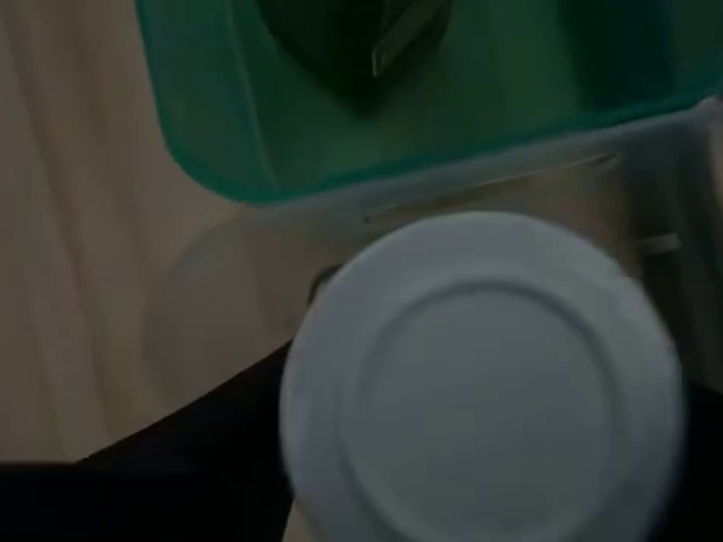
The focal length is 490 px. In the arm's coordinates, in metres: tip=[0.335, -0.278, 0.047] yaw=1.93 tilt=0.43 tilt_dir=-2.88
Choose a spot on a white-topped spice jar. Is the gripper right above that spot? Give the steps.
White-topped spice jar: pixel (481, 375)
Going straight down, the gripper lands at: (452, 356)
Gap right in the image ≈ -0.003 m
Gap up in the image ≈ 0.002 m
Image right, in the arm's axes = (cos(yaw), sin(yaw)) = (cos(1.93), sin(1.93)) = (-0.352, 0.936)
Image up, in the arm's axes = (-sin(yaw), cos(yaw)) = (-0.936, -0.352)
Move = gap right · image right + gap up · image up = -0.003 · (-0.352, 0.936) + 0.002 · (-0.936, -0.352) = (-0.001, -0.004) m
Target = tip + move = (0.335, -0.278) + (-0.001, -0.004) = (0.334, -0.282) m
Length of the move = √((-0.001)² + (-0.004)²) = 0.004 m
Lined up (within 0.02 m)? 0.004 < 0.02, so yes
